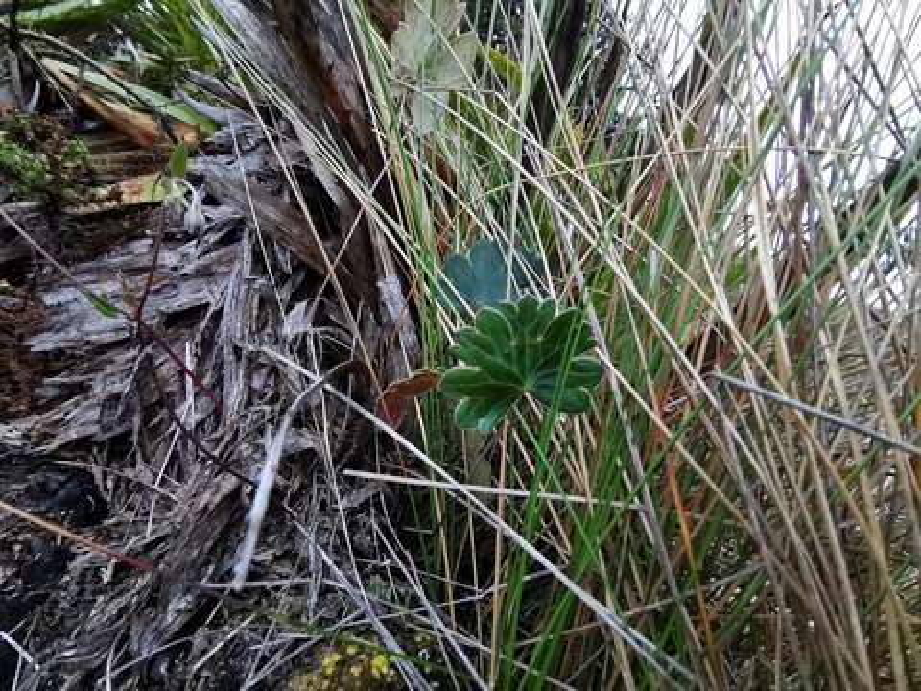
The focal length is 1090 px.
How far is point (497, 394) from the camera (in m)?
0.30
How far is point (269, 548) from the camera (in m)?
0.32
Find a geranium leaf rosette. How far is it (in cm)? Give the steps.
Pixel: (520, 361)
Opposite edges: (442, 388), (591, 340)
Size in pixels = sqrt((591 - 442)**2 + (388 - 340)**2) = 157 px
True size ~ 4.2 cm
Depth = focal length * true size / size in pixels = 1090 * 4.2 / 157 = 29.2 cm
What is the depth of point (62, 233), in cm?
37.7
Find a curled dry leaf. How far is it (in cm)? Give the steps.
Pixel: (405, 394)
Opposite edges: (378, 415), (434, 371)
Size in pixels = sqrt((434 - 378)**2 + (415 - 371)**2) = 71 px
True size ~ 2.1 cm
Depth = focal length * true size / size in pixels = 1090 * 2.1 / 71 = 32.2 cm
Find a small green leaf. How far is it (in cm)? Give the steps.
Pixel: (484, 277)
Opposite edges: (440, 290), (536, 260)
Size in pixels = sqrt((536 - 440)**2 + (290 - 260)**2) = 101 px
True size ~ 3.0 cm
Depth = focal length * true size / size in pixels = 1090 * 3.0 / 101 = 32.4 cm
